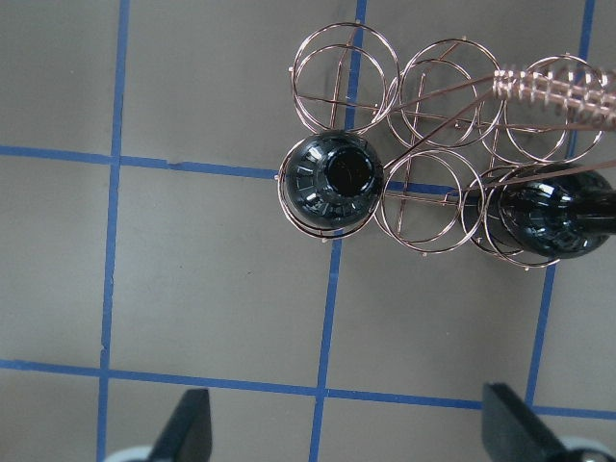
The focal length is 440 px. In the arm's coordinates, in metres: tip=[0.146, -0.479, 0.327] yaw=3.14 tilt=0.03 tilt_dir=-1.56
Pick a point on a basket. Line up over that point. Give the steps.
Basket: at (433, 192)
Spot straight below the gripper: (322, 266)
Offset right in the picture ≈ 0.121 m
Offset up in the picture ≈ 0.078 m
Picture right, in the arm's axes = (cos(yaw), sin(yaw)) = (cos(3.14), sin(3.14)) = (-1.000, 0.002)
Picture up, in the arm's axes = (-sin(yaw), cos(yaw)) = (-0.002, -1.000)
Move = offset right × picture right + offset up × picture up = 0.121 × (-1.000, 0.002) + 0.078 × (-0.002, -1.000) = (-0.121, -0.078) m
Goal = tip + move = (0.146, -0.479) + (-0.121, -0.078) = (0.025, -0.557) m
Length of the move = √((-0.121)² + (-0.078)²) = 0.144 m
Lined up already (within 0.02 m)? 0.144 ≥ 0.02, so no
